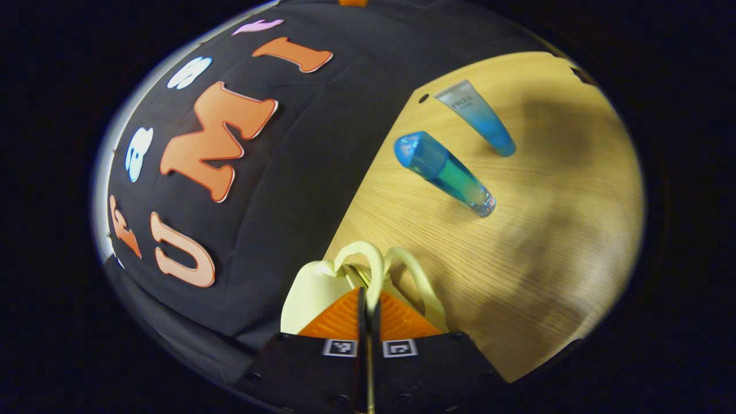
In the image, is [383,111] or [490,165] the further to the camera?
[383,111]

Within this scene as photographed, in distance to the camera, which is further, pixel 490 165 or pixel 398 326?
pixel 490 165

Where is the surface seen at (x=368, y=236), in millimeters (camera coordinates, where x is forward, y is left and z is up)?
(440, -3, -70)

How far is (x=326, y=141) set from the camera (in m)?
0.560

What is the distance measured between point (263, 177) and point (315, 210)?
0.217 metres

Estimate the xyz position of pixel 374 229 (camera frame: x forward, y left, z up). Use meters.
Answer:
(0.432, -0.015, -0.050)

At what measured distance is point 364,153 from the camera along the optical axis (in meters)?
0.631

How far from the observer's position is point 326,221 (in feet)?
2.101

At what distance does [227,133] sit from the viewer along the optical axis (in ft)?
1.314

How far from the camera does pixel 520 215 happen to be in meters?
0.155

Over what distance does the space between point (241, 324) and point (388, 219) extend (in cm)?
87.1

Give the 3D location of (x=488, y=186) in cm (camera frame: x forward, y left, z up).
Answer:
(21.0, -16.4, 3.7)

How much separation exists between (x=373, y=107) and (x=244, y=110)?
459mm

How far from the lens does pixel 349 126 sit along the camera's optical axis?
0.576m

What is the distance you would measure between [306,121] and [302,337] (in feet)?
2.034

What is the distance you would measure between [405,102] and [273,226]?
0.745 m

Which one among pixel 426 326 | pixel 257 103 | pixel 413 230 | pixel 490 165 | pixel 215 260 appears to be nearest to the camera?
pixel 426 326

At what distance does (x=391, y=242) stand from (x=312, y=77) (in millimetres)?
656

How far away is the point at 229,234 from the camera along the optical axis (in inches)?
19.19

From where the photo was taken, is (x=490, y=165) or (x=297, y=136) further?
(x=297, y=136)

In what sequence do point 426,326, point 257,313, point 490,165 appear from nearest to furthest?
point 426,326 < point 490,165 < point 257,313

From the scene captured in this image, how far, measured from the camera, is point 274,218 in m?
0.553

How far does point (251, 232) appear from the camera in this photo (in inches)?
20.67
